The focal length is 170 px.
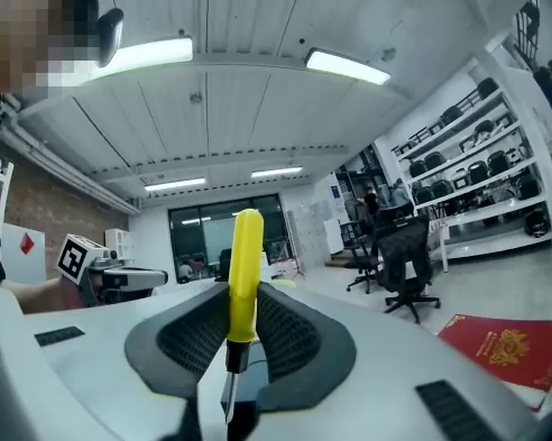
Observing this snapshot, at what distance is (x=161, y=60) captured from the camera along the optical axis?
2.414ft

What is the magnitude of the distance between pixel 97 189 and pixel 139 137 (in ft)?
4.533

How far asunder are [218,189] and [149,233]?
2.442m

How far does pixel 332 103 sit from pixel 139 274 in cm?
315.4

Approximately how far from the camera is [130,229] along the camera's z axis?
3.723 metres

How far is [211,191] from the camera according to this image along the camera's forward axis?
15.887 ft

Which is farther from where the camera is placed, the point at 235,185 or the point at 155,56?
the point at 235,185

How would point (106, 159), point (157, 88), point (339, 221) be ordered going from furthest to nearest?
point (339, 221), point (106, 159), point (157, 88)

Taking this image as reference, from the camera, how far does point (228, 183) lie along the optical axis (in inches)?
184.86

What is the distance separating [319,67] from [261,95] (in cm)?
89.4

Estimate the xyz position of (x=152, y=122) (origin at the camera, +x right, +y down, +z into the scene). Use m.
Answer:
(-1.637, -1.308, 1.671)

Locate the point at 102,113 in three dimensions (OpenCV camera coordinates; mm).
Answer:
(-2047, -1262, 1142)

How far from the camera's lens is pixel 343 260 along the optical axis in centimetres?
455.6

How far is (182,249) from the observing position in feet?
14.358

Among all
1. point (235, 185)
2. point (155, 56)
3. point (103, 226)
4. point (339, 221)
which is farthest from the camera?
point (339, 221)

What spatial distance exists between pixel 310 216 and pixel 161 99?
4679mm

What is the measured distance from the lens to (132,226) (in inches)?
148.30

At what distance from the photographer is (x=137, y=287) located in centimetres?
21.5

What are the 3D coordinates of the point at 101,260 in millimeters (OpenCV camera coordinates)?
(-292, 81, 198)

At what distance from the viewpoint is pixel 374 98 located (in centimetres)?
239.6

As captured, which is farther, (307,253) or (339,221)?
(339,221)

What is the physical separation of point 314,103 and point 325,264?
164.55 inches

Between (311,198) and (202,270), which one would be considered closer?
(202,270)
